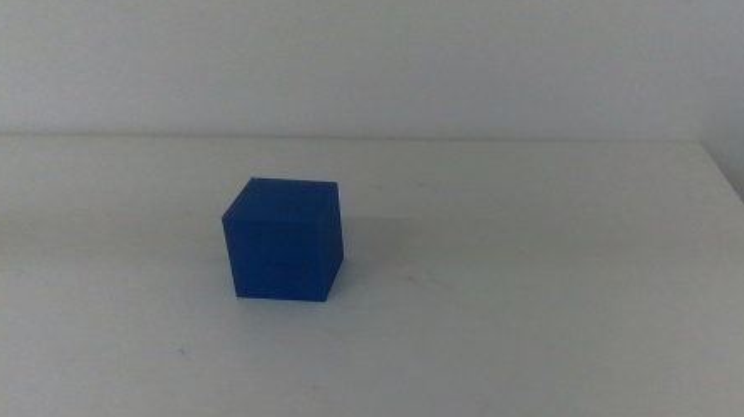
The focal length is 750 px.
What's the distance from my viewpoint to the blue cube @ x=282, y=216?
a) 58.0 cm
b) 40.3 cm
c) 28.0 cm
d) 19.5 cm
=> b)
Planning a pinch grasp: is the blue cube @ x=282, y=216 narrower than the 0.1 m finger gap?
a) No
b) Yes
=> b)
